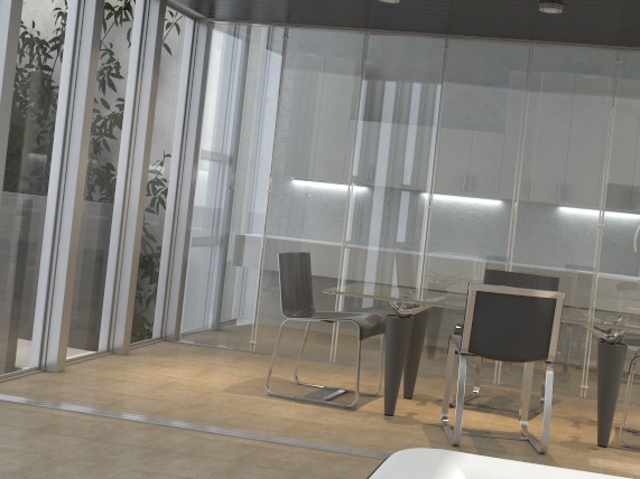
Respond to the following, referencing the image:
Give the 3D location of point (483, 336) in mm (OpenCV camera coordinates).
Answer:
(914, 542, 5520)

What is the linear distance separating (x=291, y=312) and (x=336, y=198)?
5.35 ft

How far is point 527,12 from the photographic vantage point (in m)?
6.55

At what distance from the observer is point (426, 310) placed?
675 cm

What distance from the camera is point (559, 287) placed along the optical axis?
24.7ft

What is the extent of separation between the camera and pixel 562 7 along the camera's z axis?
622cm

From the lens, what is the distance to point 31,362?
258 inches

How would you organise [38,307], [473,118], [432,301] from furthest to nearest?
[473,118], [38,307], [432,301]

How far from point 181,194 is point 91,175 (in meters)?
1.44

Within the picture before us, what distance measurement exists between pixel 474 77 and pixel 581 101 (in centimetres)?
85

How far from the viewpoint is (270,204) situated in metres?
8.14

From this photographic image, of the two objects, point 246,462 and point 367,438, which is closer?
point 246,462

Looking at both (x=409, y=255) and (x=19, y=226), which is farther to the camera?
(x=409, y=255)

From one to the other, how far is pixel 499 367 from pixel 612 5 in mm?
3014

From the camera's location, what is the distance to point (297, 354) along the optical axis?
8125mm

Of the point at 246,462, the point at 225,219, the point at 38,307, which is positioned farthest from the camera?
the point at 225,219

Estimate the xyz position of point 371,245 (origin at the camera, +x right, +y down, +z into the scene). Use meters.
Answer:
(0.41, 0.05, 7.95)

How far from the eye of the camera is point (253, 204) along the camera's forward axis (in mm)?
8196

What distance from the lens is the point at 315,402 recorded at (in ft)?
21.0

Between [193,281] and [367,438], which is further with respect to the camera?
[193,281]

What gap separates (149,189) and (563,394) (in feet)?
11.7

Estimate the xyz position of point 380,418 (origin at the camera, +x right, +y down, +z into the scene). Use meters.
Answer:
(0.37, 1.09, 6.13)

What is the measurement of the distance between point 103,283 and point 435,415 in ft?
8.64
